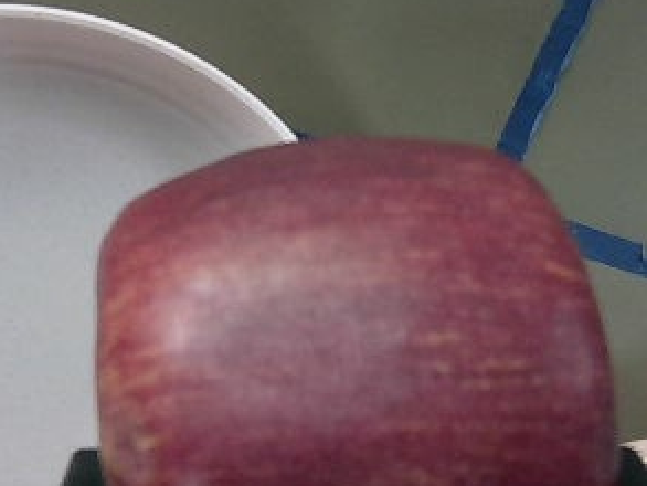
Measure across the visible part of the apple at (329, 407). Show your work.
Real span ~ 6.6 cm
Edge pixels: (100, 430), (610, 380)
Apparent span = sqrt((610 - 100)**2 + (430 - 380)**2) = 512 px
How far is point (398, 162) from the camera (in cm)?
13.9
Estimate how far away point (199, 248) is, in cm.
13.1
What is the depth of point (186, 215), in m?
0.136
